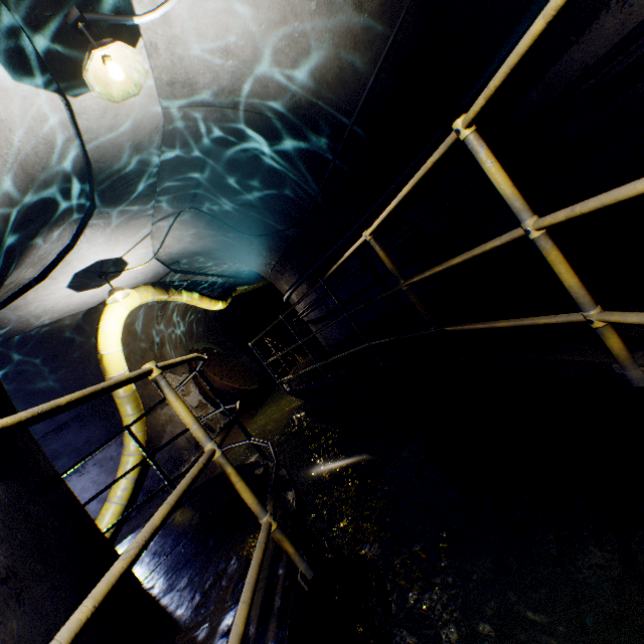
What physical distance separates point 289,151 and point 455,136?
11.8 ft

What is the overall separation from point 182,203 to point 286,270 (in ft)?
7.13

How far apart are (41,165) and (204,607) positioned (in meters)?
3.98

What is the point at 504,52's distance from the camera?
7.09 ft

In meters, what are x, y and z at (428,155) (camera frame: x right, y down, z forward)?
(1.07, -1.69, 3.26)

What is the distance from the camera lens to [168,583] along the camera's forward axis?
2377 millimetres

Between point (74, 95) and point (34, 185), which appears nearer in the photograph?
point (74, 95)

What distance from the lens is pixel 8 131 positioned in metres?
2.64

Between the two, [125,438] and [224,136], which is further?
[125,438]

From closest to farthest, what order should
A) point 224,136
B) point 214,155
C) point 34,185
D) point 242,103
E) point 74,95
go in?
point 74,95, point 34,185, point 242,103, point 224,136, point 214,155

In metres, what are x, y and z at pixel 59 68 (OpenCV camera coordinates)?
(-2.10, -2.03, 2.58)

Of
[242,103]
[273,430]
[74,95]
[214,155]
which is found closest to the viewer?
[74,95]

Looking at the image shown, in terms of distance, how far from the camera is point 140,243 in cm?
564

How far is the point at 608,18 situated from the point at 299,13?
232 cm

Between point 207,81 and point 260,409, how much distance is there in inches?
409

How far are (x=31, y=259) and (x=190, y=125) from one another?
2.65m

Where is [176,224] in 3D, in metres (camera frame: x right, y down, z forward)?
(-2.63, -1.76, 5.83)

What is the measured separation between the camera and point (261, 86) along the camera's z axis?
3590 millimetres

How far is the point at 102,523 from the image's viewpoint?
6.33m

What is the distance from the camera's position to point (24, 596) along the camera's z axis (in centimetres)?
178

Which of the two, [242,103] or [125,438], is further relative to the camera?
[125,438]

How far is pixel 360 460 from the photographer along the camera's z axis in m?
4.30

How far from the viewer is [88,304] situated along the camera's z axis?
20.9 feet
